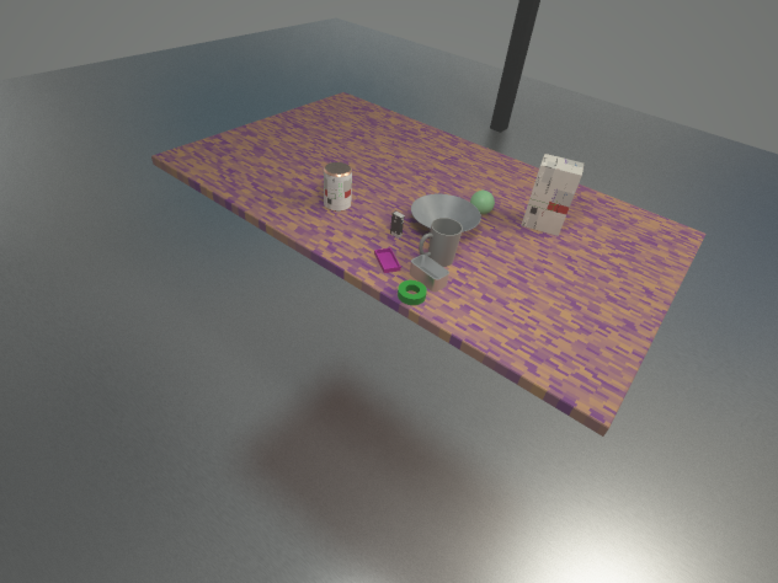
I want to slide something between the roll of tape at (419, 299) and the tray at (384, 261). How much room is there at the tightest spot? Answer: 0.06 m
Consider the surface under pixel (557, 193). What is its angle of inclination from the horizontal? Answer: 90°
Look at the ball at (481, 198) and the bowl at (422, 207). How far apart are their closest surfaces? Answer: 0.03 m
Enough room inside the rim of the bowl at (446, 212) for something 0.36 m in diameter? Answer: no
